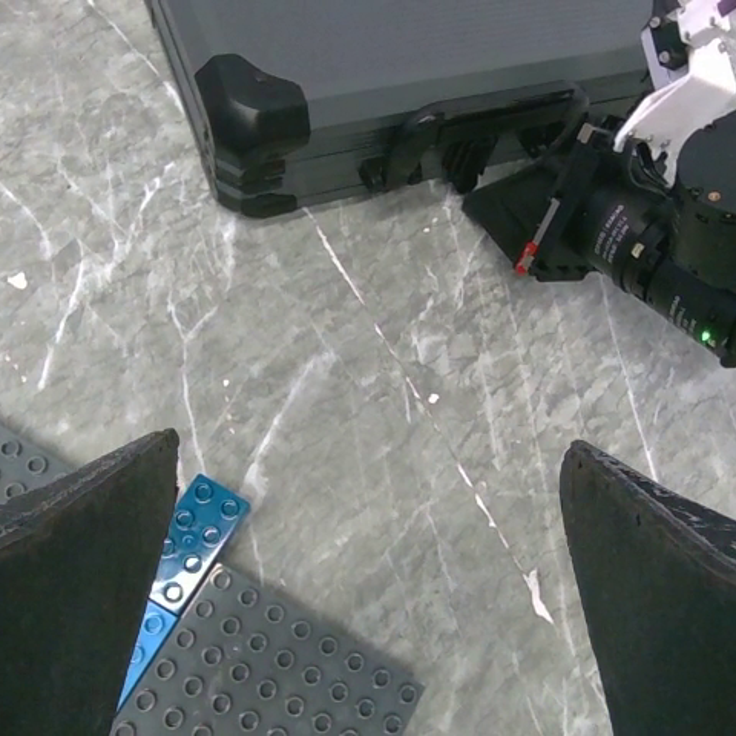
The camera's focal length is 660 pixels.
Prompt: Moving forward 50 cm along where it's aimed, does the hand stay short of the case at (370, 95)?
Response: no

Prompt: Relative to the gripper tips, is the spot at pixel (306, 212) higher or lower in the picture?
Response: higher

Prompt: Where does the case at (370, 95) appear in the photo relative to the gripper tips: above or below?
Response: above

